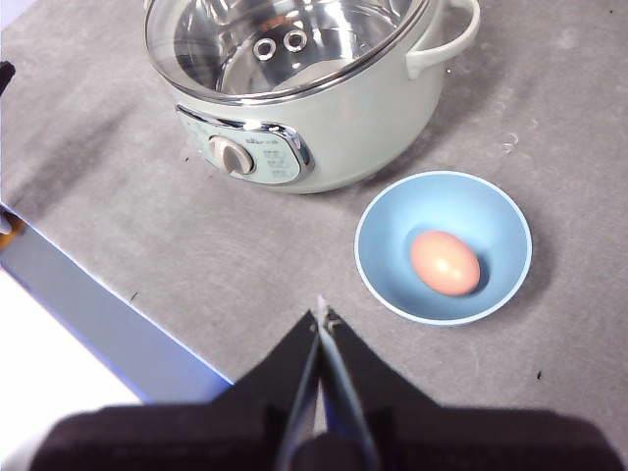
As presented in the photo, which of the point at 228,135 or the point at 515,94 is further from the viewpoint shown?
the point at 515,94

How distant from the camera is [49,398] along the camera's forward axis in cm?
40.0

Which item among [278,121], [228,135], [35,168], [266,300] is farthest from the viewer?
[35,168]

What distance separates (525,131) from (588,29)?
0.142m

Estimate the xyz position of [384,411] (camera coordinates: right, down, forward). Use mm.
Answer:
(9, 26, 66)

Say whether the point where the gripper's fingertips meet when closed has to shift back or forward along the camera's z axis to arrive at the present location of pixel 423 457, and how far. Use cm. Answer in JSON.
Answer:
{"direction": "back", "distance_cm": 8.1}

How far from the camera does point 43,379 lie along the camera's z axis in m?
0.410

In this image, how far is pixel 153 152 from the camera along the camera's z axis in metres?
0.500

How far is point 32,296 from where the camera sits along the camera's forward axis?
456mm

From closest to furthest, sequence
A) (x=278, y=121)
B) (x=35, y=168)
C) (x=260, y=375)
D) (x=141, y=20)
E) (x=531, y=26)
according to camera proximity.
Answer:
(x=260, y=375) < (x=278, y=121) < (x=531, y=26) < (x=35, y=168) < (x=141, y=20)

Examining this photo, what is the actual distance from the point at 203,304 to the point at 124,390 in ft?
0.326

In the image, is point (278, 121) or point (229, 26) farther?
point (229, 26)

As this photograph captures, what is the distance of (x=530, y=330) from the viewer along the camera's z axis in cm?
32.7

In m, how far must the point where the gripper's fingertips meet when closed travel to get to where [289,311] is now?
0.246

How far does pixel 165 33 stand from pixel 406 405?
394 millimetres

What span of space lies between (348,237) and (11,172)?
43.3 centimetres

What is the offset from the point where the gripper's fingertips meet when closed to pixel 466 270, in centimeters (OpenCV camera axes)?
(10.4, 0.0, 18.6)

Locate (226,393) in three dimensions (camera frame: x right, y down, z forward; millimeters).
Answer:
(-18, 30, 84)

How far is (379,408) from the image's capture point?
0.072 metres

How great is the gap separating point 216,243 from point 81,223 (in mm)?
164

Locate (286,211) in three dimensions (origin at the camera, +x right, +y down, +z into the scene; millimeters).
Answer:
(-34, -22, 424)

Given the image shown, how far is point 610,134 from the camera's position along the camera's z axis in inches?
15.13

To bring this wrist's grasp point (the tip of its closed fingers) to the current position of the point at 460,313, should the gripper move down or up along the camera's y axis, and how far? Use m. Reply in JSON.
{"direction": "down", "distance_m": 0.030}

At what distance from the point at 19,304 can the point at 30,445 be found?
146mm

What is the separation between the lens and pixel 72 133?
0.547m

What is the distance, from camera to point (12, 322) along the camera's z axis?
17.61 inches

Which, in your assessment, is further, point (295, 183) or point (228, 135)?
point (295, 183)
